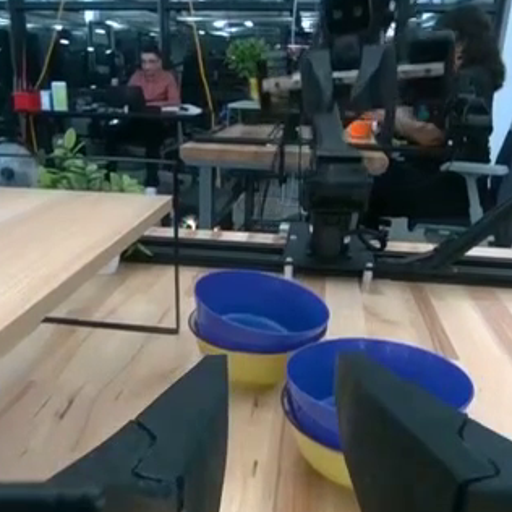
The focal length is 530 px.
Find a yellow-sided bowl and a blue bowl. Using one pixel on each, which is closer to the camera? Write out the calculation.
Yellow-sided bowl: pixel (326, 460), depth ≈ 31.4 cm
Blue bowl: pixel (261, 315), depth ≈ 50.6 cm
Depths: 31.4 < 50.6
Closer to the camera: yellow-sided bowl
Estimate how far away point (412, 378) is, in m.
0.375
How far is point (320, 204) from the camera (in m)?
0.701
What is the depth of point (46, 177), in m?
0.668
